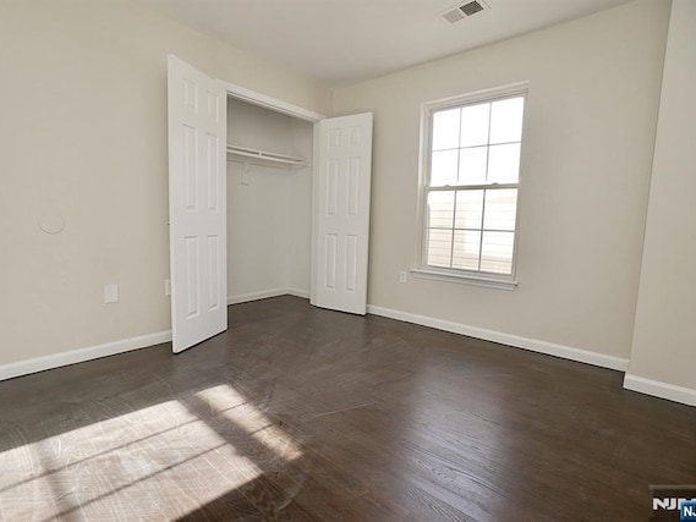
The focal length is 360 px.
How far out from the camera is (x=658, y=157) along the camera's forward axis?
233 centimetres

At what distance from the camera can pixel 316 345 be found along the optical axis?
311cm

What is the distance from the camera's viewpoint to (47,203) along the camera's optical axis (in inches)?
91.2

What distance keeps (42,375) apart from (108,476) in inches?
52.9

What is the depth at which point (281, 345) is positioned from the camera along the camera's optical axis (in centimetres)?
308

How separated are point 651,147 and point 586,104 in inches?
21.8

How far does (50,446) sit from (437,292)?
3152 mm

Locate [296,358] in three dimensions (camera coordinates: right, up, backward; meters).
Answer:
(-0.41, -0.77, -2.80)

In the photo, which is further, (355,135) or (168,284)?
(355,135)

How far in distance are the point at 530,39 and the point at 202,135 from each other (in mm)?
2843

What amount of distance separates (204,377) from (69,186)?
5.30 feet

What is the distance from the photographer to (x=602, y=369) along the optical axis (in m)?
2.80

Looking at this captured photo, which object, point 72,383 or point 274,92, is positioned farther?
point 274,92

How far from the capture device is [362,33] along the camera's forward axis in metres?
3.05

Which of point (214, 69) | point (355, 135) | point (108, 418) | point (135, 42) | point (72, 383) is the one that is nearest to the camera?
point (108, 418)

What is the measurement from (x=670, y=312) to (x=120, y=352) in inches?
152

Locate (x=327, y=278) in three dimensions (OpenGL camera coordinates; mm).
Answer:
(-261, -210, -4388)

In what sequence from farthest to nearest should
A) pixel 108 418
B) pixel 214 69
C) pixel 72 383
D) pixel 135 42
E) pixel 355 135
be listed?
pixel 355 135
pixel 214 69
pixel 135 42
pixel 72 383
pixel 108 418

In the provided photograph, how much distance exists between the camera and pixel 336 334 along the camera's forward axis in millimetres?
3432

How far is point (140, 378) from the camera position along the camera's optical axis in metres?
2.33

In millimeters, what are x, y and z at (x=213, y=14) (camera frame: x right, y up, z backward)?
(-1059, 1939, -2777)

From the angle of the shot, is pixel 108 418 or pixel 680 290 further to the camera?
pixel 680 290

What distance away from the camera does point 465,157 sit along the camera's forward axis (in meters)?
3.51
